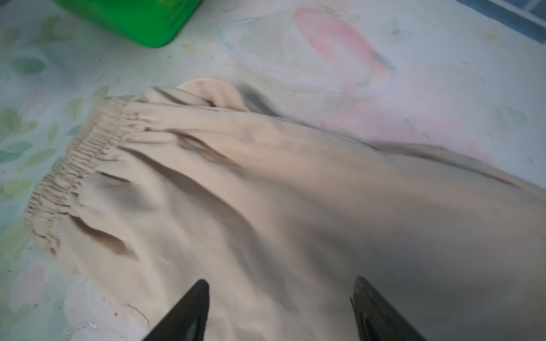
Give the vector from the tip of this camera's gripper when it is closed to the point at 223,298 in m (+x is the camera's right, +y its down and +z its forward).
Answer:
(-0.044, 0.046, 0.069)

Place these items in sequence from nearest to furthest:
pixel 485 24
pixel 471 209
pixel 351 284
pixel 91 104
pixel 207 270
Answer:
pixel 207 270 < pixel 351 284 < pixel 471 209 < pixel 91 104 < pixel 485 24

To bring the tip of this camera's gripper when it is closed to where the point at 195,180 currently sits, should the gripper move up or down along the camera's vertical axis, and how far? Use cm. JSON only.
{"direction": "up", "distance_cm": 4.7}

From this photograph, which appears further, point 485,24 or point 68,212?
point 485,24

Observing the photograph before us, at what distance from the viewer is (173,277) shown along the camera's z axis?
0.15 metres

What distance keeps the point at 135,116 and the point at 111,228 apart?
0.10 metres

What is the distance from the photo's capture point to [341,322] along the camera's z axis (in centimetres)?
17.5

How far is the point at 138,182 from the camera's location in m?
0.17

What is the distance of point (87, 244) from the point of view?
6.68 inches

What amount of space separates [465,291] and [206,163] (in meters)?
0.30

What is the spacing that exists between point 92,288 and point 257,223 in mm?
185

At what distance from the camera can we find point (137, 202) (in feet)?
0.55

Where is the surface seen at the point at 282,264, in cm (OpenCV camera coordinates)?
(0.5, 7.7, 18.1)

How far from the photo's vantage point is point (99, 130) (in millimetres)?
195

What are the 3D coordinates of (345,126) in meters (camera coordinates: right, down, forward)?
(0.091, -0.063, 0.254)

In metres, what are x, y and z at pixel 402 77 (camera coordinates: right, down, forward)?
(0.181, -0.134, 0.277)

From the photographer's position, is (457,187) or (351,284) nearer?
(351,284)

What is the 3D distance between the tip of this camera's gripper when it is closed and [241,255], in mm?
83

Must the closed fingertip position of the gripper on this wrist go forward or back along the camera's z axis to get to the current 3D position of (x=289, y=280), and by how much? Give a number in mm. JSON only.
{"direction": "forward", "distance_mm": 84}

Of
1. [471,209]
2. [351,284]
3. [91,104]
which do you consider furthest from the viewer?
[91,104]

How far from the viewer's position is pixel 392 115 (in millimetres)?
260

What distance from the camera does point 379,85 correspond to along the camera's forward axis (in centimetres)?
27.3

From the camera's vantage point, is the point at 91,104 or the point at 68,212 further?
the point at 91,104

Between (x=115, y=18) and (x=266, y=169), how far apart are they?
26.3 cm

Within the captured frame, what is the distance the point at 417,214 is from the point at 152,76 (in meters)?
0.38

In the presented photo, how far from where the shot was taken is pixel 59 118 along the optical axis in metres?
0.25

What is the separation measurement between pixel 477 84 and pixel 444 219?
20.3 cm
